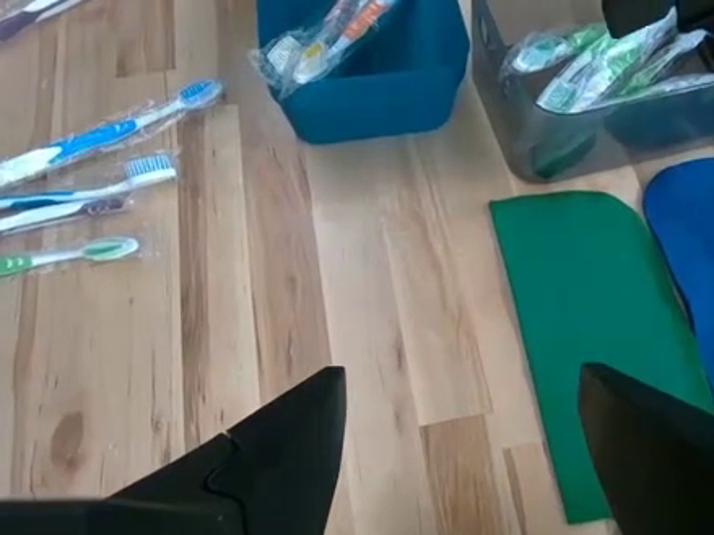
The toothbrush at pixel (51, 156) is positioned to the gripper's left.
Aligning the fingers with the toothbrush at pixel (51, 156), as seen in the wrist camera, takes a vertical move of 18 millimetres up.
